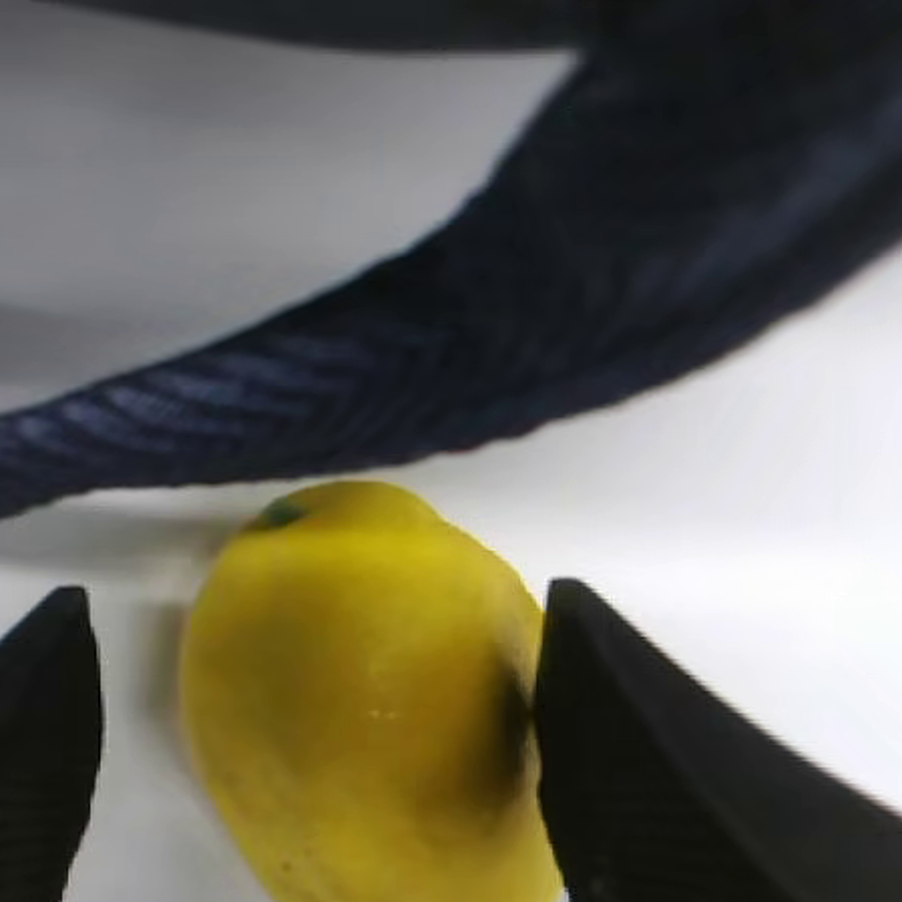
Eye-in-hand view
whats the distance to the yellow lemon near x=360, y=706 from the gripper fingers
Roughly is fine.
Something like 1 centimeter.
